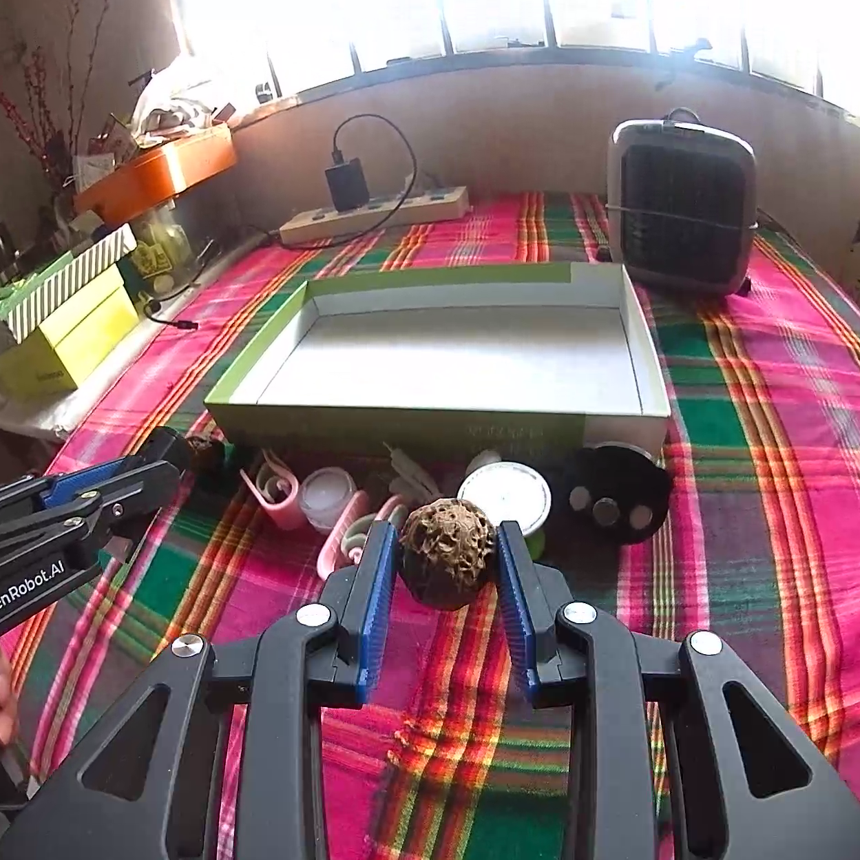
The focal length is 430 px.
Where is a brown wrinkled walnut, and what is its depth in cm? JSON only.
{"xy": [447, 551], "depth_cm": 10.3}
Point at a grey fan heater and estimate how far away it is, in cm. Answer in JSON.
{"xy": [682, 200], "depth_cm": 23.5}
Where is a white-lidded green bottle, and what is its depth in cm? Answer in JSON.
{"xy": [506, 499], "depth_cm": 15.1}
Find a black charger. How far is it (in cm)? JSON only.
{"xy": [347, 184], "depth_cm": 48.3}
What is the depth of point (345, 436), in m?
0.21
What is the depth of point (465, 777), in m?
0.11
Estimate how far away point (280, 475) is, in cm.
20.0
